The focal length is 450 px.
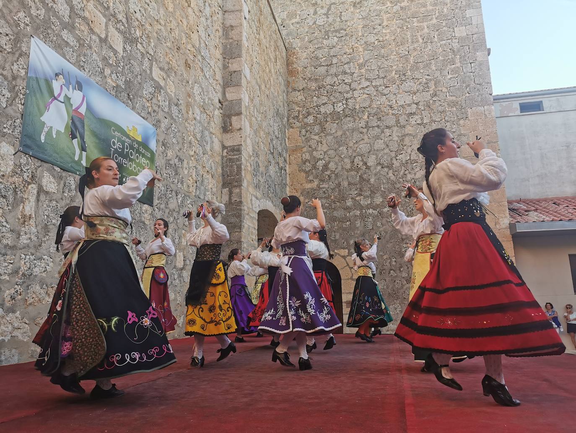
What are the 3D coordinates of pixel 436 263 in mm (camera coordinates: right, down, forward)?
(751, 238, 2279)

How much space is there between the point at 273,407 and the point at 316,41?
10.1 metres

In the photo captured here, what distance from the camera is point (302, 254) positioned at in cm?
368

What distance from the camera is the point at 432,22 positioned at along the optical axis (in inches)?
405

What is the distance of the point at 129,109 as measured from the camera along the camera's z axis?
17.0 ft

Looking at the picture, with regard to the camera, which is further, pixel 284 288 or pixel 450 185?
pixel 284 288

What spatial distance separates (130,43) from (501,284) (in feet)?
16.2

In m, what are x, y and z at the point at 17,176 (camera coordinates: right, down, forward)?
(-2.17, -0.32, 3.61)

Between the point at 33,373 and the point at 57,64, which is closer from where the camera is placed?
the point at 33,373

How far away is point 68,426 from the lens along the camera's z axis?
1.79 m

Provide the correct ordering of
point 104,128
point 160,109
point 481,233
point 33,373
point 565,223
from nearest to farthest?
1. point 481,233
2. point 33,373
3. point 104,128
4. point 160,109
5. point 565,223

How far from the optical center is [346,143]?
10.3 metres

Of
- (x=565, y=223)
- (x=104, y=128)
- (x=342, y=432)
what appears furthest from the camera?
(x=565, y=223)

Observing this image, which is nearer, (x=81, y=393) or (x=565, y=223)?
(x=81, y=393)

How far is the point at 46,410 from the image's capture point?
2.08 meters

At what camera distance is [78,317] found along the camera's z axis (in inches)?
86.4

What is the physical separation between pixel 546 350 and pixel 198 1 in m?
7.04

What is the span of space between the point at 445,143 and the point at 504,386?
125cm

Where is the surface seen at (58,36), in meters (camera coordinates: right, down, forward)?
(-2.12, -1.66, 4.16)

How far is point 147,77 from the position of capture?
563cm

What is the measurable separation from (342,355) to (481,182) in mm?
2658

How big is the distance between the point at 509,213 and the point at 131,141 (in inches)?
318

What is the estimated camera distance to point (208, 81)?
7.30 m
